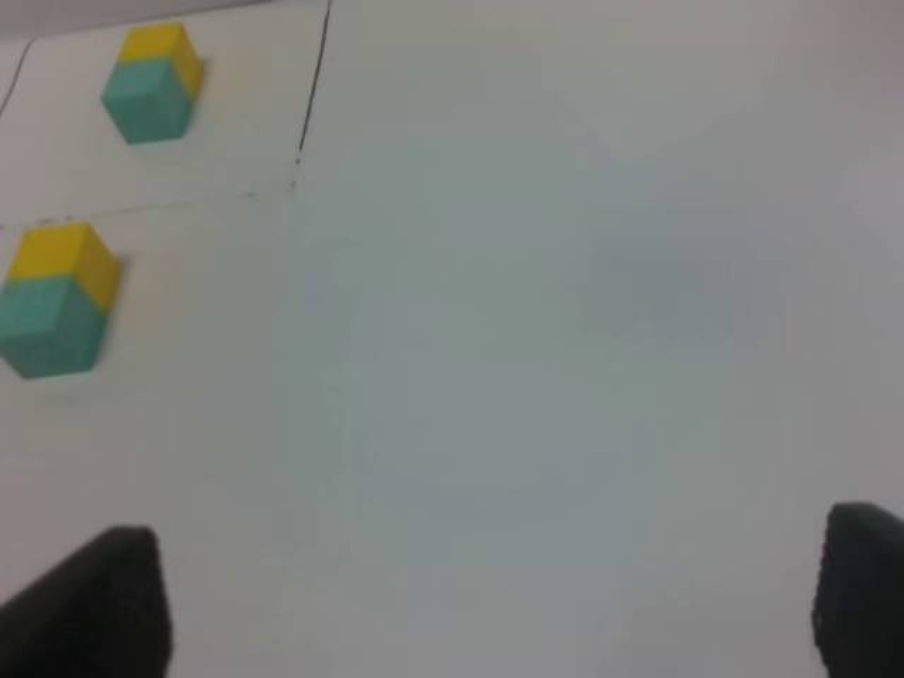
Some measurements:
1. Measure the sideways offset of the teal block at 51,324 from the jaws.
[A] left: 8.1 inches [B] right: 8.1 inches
A
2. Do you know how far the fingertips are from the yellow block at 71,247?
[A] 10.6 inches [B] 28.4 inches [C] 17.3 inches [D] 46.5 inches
C
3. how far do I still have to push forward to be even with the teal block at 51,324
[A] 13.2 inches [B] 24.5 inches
A
